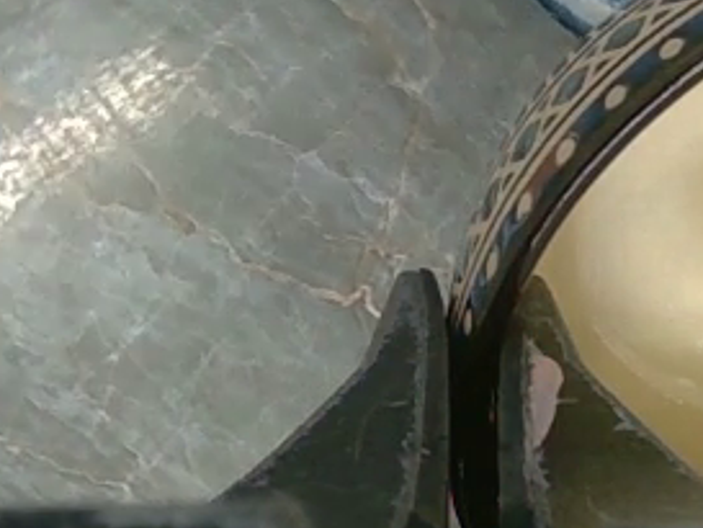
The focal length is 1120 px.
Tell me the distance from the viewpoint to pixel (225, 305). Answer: About 0.346 metres.
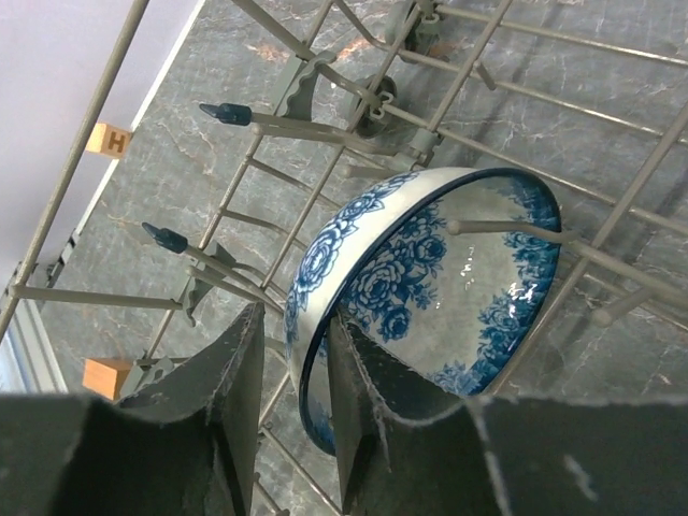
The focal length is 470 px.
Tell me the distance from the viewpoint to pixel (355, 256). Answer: About 0.125 metres.
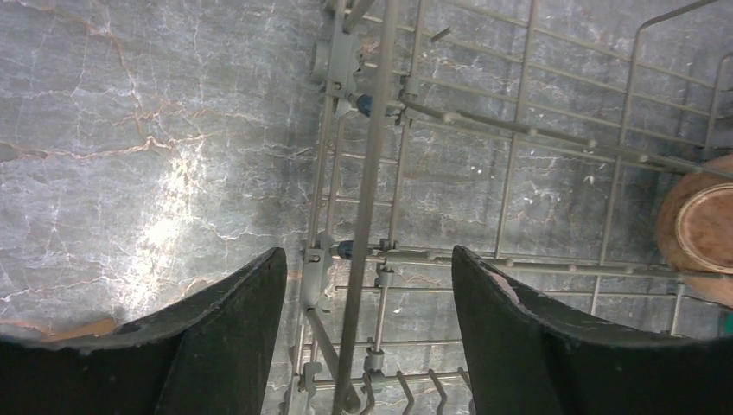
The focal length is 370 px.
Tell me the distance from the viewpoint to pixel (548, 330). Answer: About 0.069 metres.
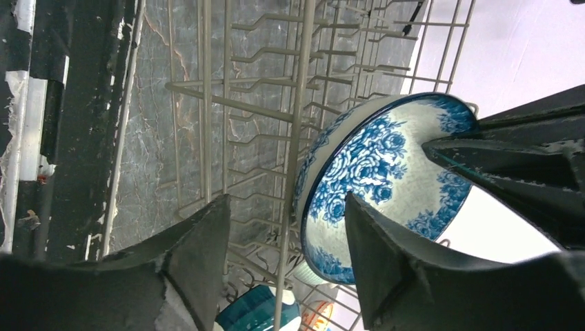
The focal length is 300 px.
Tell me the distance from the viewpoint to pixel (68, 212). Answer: About 0.228 metres.
